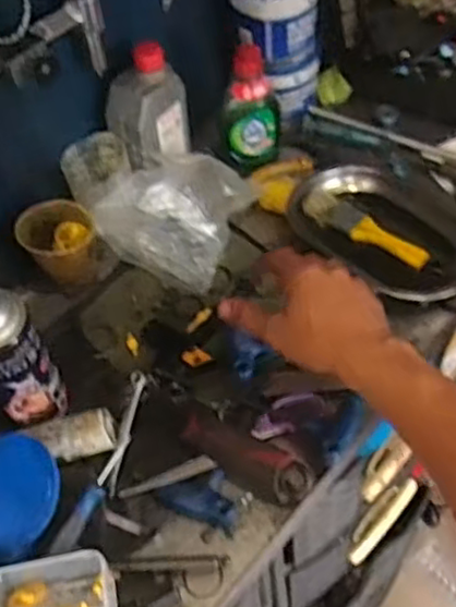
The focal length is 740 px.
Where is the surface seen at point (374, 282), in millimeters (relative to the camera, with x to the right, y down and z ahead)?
(150, -21, 761)

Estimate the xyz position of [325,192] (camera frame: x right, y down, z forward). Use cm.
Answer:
(11.1, -12.5, 85.1)

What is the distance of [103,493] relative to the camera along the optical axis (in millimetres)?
657

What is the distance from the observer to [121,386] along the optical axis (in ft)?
2.429

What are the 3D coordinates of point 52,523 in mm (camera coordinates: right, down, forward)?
(-153, 192, 634)

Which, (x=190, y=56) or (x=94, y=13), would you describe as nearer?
(x=94, y=13)

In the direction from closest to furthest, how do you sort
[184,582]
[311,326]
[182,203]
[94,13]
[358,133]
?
[311,326] → [184,582] → [94,13] → [182,203] → [358,133]

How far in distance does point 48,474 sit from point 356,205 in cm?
44.9

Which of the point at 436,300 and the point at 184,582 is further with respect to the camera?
the point at 436,300

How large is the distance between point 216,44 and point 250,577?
0.608m

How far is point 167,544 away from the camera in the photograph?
0.649 metres

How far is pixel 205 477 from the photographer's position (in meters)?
0.656

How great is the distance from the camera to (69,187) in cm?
83.1

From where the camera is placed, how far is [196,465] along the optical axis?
0.659m

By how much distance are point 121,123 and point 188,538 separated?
441 millimetres

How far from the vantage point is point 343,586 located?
1.082 meters

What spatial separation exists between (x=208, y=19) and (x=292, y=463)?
20.81 inches

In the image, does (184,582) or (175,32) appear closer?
(184,582)

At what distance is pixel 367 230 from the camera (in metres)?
0.822

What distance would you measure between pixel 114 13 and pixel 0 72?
0.137m

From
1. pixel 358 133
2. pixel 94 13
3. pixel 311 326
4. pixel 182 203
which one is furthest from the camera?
pixel 358 133

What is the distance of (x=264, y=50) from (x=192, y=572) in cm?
58.8

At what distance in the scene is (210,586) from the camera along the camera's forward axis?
24.53 inches
